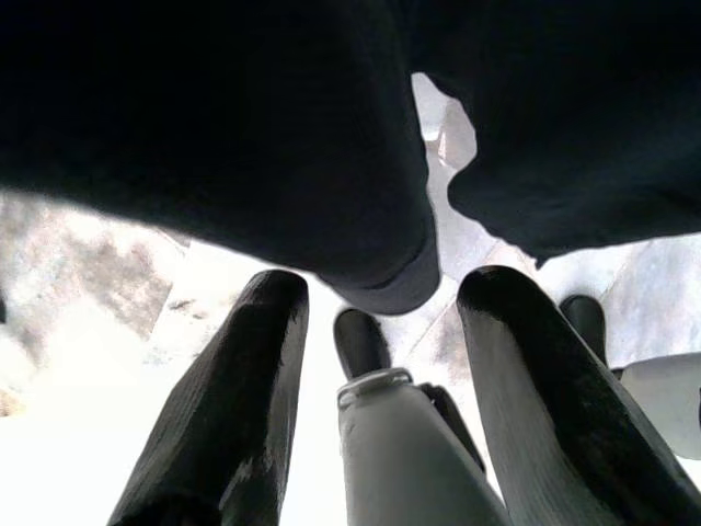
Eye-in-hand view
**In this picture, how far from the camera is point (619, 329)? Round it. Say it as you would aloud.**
Sixty-five centimetres

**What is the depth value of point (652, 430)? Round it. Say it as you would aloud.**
Six centimetres

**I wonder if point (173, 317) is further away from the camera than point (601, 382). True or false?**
True

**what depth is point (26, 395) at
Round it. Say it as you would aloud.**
Sixty-nine centimetres

